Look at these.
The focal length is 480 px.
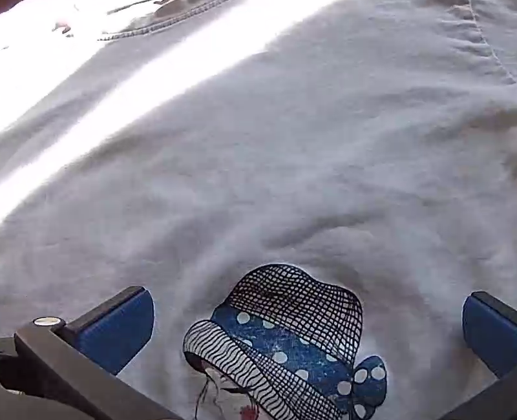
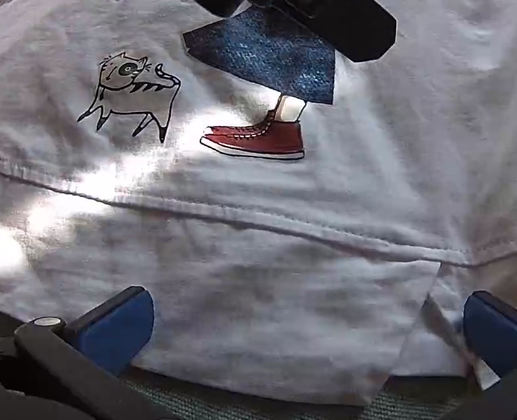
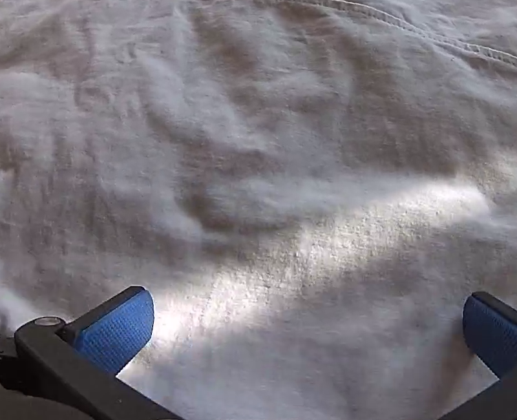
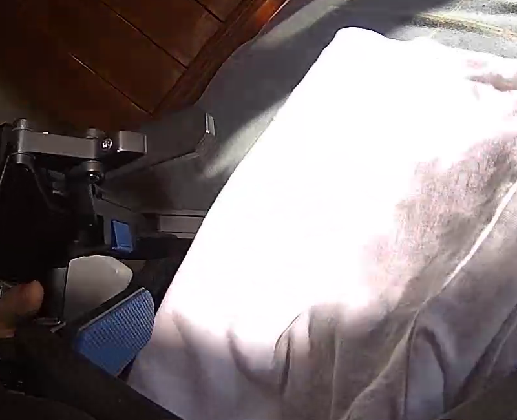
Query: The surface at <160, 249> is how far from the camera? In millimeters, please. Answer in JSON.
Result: {"estimate_mm": 252}
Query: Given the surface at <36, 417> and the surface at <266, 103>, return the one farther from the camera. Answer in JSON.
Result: {"estimate": "surface at <266, 103>"}
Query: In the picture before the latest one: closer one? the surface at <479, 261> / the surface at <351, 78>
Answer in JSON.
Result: {"estimate": "surface at <479, 261>"}
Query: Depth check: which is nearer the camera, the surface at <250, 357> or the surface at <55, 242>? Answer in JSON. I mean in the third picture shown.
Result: {"estimate": "surface at <250, 357>"}
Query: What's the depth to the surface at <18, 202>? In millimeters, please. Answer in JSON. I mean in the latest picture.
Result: {"estimate_mm": 199}
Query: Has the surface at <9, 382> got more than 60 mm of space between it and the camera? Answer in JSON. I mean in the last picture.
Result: {"estimate": true}
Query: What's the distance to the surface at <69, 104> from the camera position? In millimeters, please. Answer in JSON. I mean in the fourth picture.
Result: {"estimate_mm": 956}
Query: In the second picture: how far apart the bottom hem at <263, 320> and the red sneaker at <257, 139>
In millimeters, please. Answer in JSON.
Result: {"estimate_mm": 71}
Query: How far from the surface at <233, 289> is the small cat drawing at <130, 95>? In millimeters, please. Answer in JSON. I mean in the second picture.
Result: {"estimate_mm": 100}
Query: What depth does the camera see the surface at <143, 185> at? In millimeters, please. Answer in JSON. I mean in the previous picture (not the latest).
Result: {"estimate_mm": 184}
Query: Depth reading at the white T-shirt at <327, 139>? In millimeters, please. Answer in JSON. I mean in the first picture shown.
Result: {"estimate_mm": 234}
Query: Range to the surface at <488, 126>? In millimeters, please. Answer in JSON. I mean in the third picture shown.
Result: {"estimate_mm": 173}
